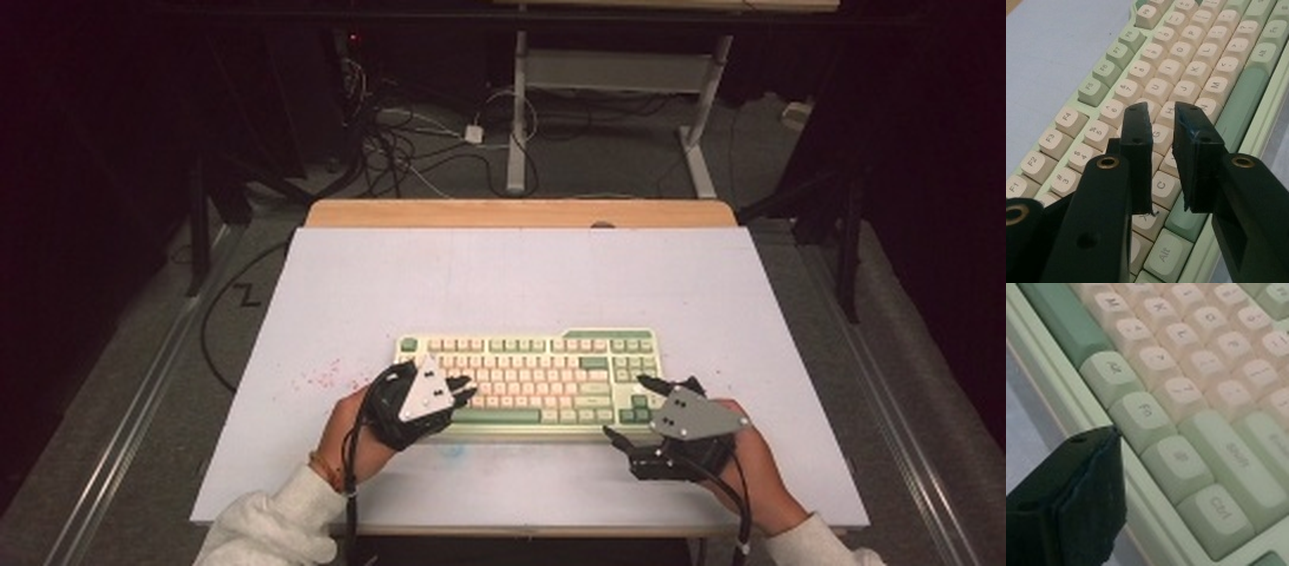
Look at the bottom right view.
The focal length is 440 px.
Now determine: the surface at (1170, 451) or the surface at (1083, 371), which is farther from the camera?
(A) the surface at (1083, 371) (B) the surface at (1170, 451)
Answer: A
Range to the surface at (1227, 374)?
(A) 18.6 cm (B) 37.2 cm
Answer: A
does the surface at (1170, 312) sit further than 40 cm away from the lens
(A) No (B) Yes
Answer: A
The surface at (1188, 514) — depth?
(A) 8.6 cm (B) 14.7 cm
Answer: B
